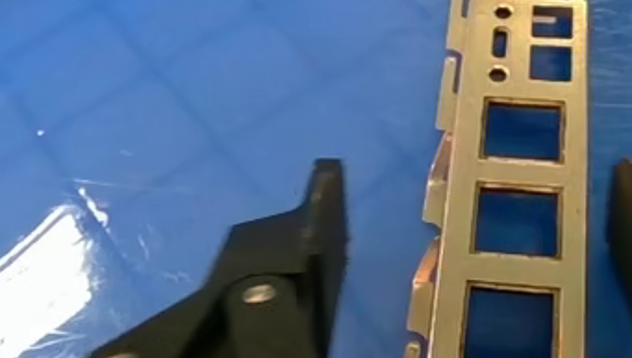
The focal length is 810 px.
In the real scene, the spot at column 277, row 184 and the spot at column 247, row 277 are separated by 7 cm, point to point.
The Euclidean distance from the spot at column 243, row 164 to the spot at column 243, row 344 measures 9 cm.
The range from the camera to the spot at column 364, row 52 is 21 cm.
Between the spot at column 243, row 344 and the spot at column 277, row 184, the object deeper in the scene is the spot at column 277, row 184.
The depth of the spot at column 106, row 8 minus the depth of the spot at column 247, row 277 comes out to 11 cm.
The additional distance from the camera to the spot at column 243, row 164, beyond the spot at column 456, row 188, is 5 cm.
